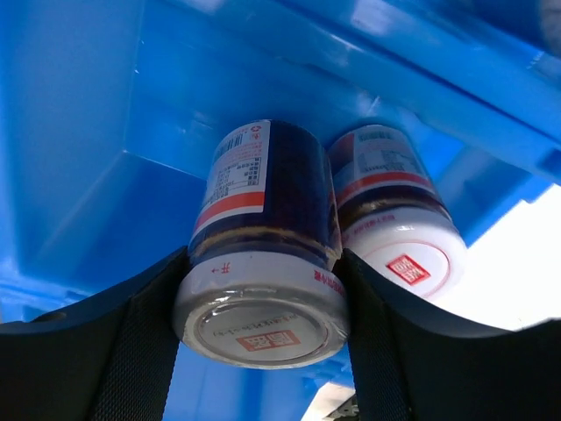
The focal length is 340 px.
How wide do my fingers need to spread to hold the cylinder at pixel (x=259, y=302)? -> Best guess: 5.3 cm.
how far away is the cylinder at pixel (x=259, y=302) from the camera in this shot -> The camera is 9.6 cm from the cylinder at pixel (x=259, y=302).
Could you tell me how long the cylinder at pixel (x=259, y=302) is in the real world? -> It's about 10.5 cm long.
